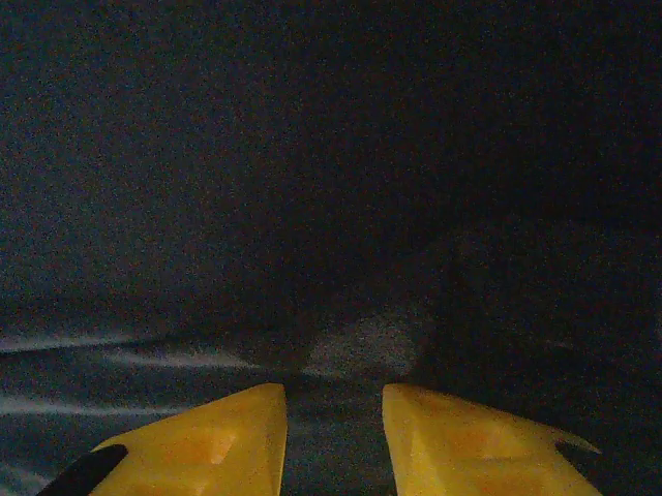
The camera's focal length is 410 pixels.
Query: From where this photo was taken, how far away is the spot at pixel (136, 346) in inches? Use a full sentence.
Result: Along the camera's viewing axis, the spot at pixel (136, 346) is 3.7 in out.
Query: the depth at the spot at pixel (558, 323) in inches? Use a full sentence.
Result: The distance from the camera to the spot at pixel (558, 323) is 3.1 in.
Query: Work out how far the spot at pixel (89, 83) is from the camera's viewpoint. In inches, please. Use a full sentence.
Result: The z-distance from the camera to the spot at pixel (89, 83) is 3.3 in.
Query: Depth of the spot at pixel (551, 434) from the viewer in inches? Use a full sentence.
Result: The range from the camera to the spot at pixel (551, 434) is 2.5 in.
Query: In three-dimensional space, how far apart are the spot at pixel (87, 380) and the spot at pixel (558, 323) in inches? Reply in plain English.
Result: Straight-line distance, the spot at pixel (87, 380) to the spot at pixel (558, 323): 4.2 in.
Query: I want to know how far the spot at pixel (260, 87) is from the camera. In inches, please. Use a full sentence.
Result: The spot at pixel (260, 87) lies at roughly 2.8 in from the camera.
